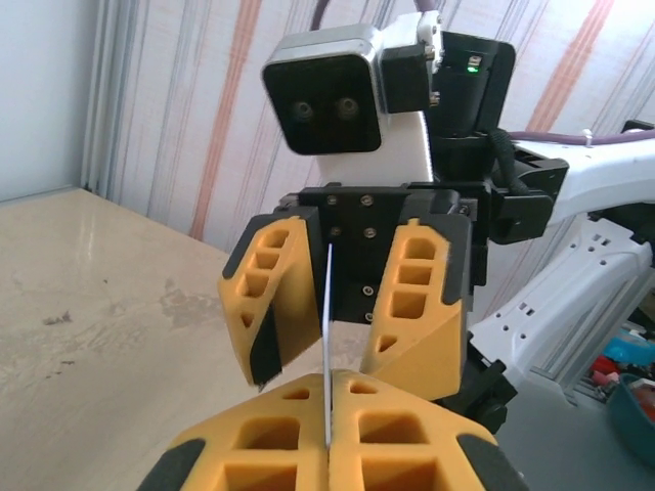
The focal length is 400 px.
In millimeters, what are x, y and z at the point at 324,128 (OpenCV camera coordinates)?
(1, -45, 158)

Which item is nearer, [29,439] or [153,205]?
[29,439]

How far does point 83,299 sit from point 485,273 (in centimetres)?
52.6

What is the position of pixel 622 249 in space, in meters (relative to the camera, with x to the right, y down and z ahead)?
(0.303, 0.006, 0.399)

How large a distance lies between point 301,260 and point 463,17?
626 mm

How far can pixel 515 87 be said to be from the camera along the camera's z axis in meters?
0.630

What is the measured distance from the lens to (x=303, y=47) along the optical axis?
144mm

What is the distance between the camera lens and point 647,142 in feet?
1.189

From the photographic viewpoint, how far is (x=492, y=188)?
0.830ft

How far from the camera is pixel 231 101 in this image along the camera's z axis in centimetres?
74.7

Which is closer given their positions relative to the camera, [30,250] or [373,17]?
[30,250]

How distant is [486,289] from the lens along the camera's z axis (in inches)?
29.06

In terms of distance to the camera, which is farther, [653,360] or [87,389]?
[653,360]

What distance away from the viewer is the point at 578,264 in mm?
420

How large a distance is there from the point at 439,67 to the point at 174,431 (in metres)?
0.401

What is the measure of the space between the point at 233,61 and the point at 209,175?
0.220 m

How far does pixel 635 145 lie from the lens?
13.89 inches

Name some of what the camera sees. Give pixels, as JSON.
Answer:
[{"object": "card", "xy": [328, 307]}]
